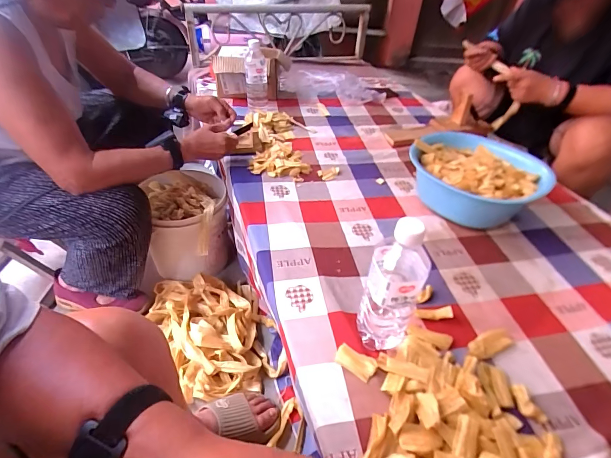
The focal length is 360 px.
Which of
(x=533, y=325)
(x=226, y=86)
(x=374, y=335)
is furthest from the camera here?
(x=226, y=86)

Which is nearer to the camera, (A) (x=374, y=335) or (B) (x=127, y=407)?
(B) (x=127, y=407)

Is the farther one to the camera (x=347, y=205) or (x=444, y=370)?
(x=347, y=205)

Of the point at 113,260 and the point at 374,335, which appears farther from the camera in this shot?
the point at 113,260

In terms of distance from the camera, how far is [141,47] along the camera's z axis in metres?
2.35

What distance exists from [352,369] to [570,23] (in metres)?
1.07

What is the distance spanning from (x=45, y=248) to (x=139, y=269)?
16.45 inches

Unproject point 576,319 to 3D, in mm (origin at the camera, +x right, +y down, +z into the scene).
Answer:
(433, 145, 569)

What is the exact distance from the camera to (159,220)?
0.92 m

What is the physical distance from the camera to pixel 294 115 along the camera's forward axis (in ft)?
3.73

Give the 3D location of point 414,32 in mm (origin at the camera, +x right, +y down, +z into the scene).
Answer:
(695, -1250, 2266)

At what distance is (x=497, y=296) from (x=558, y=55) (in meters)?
0.83

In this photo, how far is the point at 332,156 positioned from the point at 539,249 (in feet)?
1.68

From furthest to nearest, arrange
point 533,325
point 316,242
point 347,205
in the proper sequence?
point 347,205
point 316,242
point 533,325

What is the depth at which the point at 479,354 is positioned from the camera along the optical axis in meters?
0.49

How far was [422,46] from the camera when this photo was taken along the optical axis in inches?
85.82

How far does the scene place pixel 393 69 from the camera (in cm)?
236.5

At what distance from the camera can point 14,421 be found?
0.28 meters

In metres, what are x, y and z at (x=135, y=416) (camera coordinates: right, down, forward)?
(-0.125, 0.139, 0.263)

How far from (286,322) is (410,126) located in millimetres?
760

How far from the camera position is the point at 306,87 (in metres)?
1.24

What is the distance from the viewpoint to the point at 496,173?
0.71 m

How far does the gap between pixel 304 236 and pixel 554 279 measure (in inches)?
17.77
